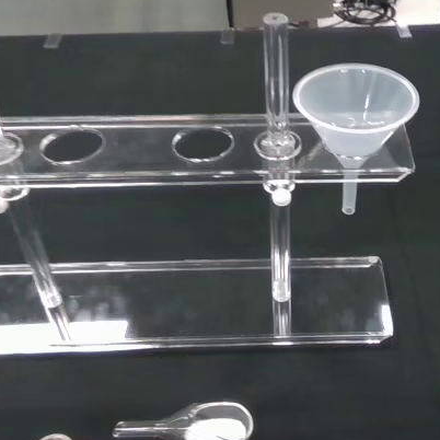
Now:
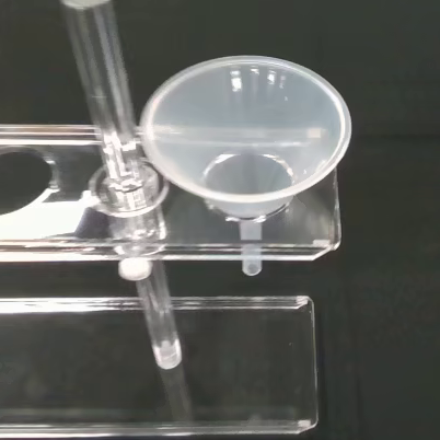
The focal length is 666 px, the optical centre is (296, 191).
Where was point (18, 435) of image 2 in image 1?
[181, 344]
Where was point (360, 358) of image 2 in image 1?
[419, 296]
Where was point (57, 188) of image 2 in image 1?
[233, 148]
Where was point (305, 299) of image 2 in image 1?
[375, 258]
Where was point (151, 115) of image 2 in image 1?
[297, 94]
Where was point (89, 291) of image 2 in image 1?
[217, 257]
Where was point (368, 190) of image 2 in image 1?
[415, 190]
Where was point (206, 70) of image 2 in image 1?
[325, 72]
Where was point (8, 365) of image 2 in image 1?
[167, 302]
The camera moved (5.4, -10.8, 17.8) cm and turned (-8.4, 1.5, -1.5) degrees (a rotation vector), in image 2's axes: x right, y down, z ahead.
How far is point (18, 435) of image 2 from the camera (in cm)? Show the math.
Match in image 1: (181, 344)
Lens distortion: small
Corrected for the turn = (181, 344) rotated by (8.4, -1.5, 1.5) degrees = (163, 241)
Parallax in y = 241 - 435 = -194 px
Pixels from centre = 241 - 191 = 50 px
Depth = (focal length · move down - pixels from centre · move ahead) / parallax = (666 · (-10.8) - 50 · 17.8) / (-194) = (-7192.8 - 890) / (-194) = -8082.8 / (-194) = 41.7 cm
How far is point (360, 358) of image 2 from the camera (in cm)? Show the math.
Match in image 1: (419, 296)
Lens distortion: small
Corrected for the turn = (419, 296) rotated by (8.4, -1.5, 1.5) degrees = (398, 200)
Parallax in y = 200 - 358 = -158 px
Pixels from centre = 200 - 191 = 9 px
Depth = (focal length · move down - pixels from centre · move ahead) / parallax = (666 · (-10.8) - 9 · 17.8) / (-158) = (-7192.8 - 160.2) / (-158) = -7353 / (-158) = 46.5 cm
